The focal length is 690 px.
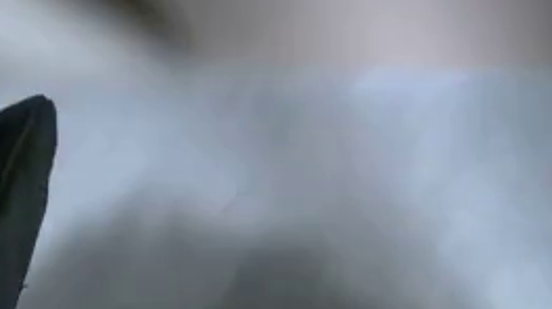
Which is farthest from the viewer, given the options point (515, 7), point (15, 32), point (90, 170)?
point (90, 170)

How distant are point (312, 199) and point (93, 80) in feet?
0.943

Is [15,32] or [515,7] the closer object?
[15,32]

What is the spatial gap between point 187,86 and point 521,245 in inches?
15.49

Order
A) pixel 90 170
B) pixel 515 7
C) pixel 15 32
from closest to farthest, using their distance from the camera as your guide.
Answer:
pixel 15 32 < pixel 515 7 < pixel 90 170

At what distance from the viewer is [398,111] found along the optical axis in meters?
0.717

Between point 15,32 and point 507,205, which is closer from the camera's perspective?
point 15,32

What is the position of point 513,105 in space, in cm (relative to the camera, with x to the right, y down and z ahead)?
(24.0, -5.0, 69.3)

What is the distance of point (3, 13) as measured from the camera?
40.3 centimetres

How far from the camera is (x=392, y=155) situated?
0.717m

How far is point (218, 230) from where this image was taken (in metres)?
0.751

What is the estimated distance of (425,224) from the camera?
0.706 meters

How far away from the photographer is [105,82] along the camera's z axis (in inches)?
30.72

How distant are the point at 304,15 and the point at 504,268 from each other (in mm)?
321

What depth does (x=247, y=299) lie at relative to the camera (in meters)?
0.741

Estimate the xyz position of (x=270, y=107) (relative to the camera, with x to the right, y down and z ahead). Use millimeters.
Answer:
(-6, -51, 744)

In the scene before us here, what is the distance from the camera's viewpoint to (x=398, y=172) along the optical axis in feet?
2.344

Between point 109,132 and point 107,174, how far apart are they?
0.157 ft

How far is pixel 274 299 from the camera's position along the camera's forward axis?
0.734 m

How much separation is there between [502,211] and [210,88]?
13.26 inches

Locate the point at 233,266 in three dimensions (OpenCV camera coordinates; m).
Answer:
(-0.047, 0.121, 0.746)

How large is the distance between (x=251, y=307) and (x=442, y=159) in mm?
256
